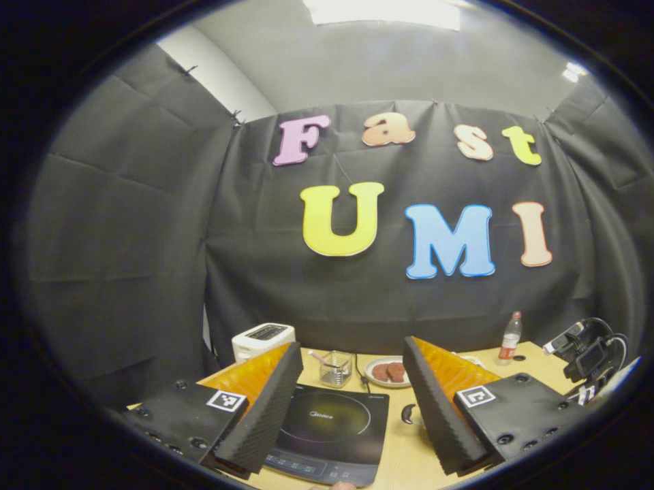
the spot at pixel (175, 340) z distance from camera:
69.7 cm
the spot at pixel (278, 156) distance from lens:
104.5 cm
nearer of the spot at pixel (484, 237) and the spot at pixel (253, 279):
the spot at pixel (484, 237)
